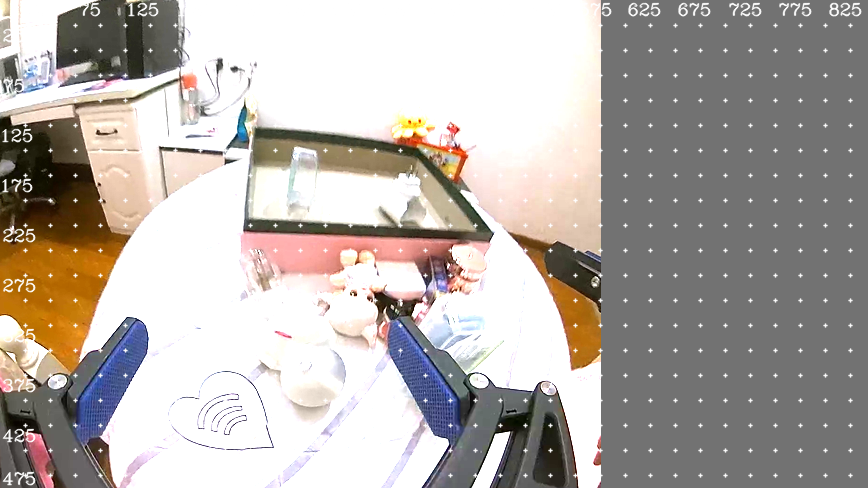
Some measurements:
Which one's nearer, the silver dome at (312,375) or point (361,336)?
silver dome at (312,375)
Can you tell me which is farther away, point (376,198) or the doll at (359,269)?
point (376,198)
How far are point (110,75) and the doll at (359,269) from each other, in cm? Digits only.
143.1
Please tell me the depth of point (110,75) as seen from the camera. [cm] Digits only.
97.3
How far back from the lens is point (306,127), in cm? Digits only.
139.7
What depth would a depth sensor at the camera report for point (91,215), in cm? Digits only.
131.3
